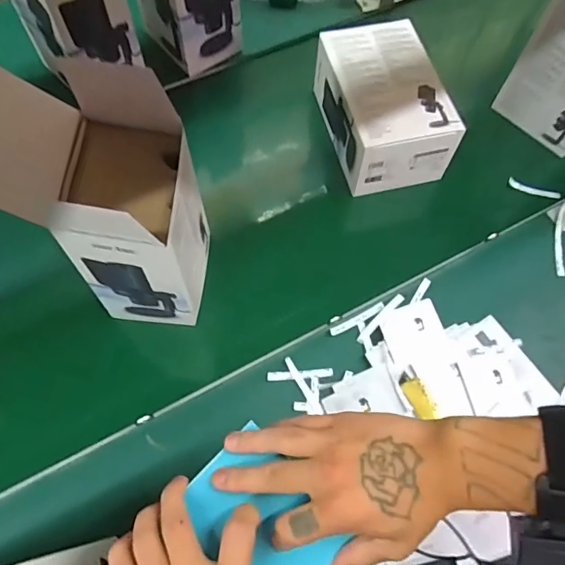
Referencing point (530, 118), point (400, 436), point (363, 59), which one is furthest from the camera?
point (530, 118)

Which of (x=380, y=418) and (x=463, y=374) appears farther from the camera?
(x=463, y=374)

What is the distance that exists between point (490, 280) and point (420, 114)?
0.854 feet

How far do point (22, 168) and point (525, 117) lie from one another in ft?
2.479

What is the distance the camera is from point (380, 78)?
0.704 metres

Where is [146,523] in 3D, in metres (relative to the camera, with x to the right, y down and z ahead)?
(-0.096, 0.169, 0.338)

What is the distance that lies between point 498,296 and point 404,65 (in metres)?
0.370

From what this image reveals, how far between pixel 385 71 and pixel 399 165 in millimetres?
140

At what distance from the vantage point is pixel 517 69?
76.7cm

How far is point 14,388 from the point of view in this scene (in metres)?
0.652

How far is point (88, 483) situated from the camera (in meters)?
0.585

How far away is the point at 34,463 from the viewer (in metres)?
0.649

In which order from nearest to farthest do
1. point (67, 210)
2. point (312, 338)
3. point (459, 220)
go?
point (67, 210) → point (312, 338) → point (459, 220)

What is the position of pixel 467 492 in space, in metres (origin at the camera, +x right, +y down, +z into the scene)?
(0.113, 0.128, 0.294)

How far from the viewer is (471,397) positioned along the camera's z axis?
58.9 cm

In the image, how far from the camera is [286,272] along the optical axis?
836 mm

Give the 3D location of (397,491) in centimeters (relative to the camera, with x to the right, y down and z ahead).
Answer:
(7.3, 13.3, 30.6)

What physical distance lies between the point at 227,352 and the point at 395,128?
17.44 inches

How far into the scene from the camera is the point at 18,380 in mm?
653

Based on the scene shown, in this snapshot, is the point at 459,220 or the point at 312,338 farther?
the point at 459,220

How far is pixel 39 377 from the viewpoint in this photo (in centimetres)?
66.2

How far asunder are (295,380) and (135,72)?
0.402 meters

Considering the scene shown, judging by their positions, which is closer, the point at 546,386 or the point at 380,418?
the point at 380,418
